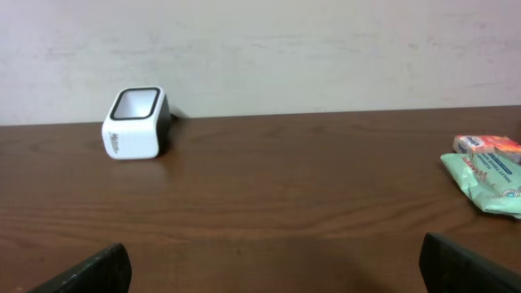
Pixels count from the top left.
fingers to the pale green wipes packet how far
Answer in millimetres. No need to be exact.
353

